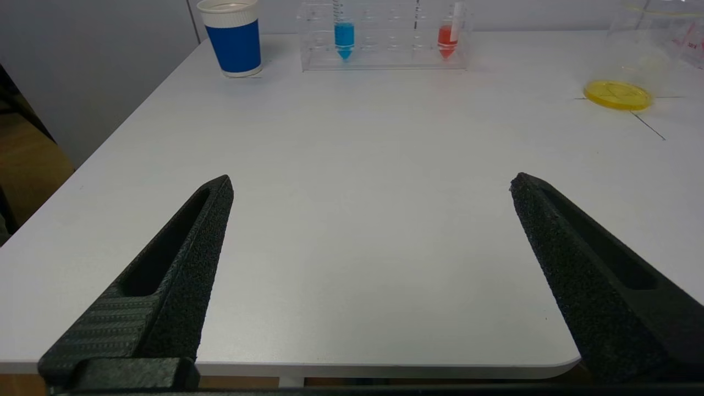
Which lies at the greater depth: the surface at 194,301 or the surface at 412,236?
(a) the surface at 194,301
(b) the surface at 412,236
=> b
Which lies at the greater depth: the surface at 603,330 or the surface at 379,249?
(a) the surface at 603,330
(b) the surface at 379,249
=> b
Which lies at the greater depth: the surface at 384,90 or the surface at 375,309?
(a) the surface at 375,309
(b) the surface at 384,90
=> b
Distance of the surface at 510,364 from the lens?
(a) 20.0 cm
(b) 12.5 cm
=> a
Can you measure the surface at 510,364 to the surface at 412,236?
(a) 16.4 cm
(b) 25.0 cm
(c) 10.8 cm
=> c
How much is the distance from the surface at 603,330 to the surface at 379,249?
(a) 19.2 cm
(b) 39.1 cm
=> a
